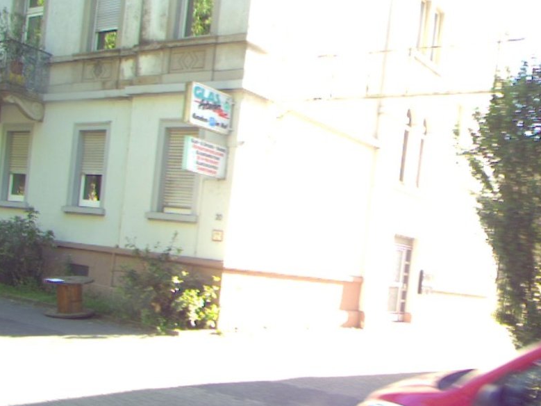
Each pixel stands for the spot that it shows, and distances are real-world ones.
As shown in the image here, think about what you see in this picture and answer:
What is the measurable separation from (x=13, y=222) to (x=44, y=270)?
179cm

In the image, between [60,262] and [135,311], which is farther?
[60,262]

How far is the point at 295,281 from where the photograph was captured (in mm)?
14997

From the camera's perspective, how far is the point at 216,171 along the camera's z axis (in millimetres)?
13394

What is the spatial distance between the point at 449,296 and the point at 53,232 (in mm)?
11682

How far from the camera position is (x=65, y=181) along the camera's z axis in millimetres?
17071

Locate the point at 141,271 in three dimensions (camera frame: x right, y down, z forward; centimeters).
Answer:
(-267, 141, 1480)

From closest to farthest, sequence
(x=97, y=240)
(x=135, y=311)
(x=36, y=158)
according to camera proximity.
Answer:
(x=135, y=311), (x=97, y=240), (x=36, y=158)

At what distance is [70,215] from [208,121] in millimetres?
5277

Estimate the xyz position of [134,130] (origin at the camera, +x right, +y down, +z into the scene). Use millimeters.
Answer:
(-2819, -1425, 15471)

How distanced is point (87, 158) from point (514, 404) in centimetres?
1457

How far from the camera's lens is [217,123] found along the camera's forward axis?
13369 millimetres

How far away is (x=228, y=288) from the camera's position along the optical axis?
43.9 feet

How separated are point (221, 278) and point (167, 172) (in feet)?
9.07

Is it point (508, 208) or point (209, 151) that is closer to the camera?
point (508, 208)

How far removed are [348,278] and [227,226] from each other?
13.9 ft

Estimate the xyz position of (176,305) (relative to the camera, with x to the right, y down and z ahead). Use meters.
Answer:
(-1.64, 1.77, 12.40)

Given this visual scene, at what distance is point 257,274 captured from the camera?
1401 centimetres

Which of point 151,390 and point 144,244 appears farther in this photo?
point 144,244

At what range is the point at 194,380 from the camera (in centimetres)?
850

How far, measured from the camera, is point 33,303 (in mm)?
15171

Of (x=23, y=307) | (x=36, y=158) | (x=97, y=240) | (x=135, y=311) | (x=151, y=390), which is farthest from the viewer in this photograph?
(x=36, y=158)

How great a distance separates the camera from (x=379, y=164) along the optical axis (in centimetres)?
1729
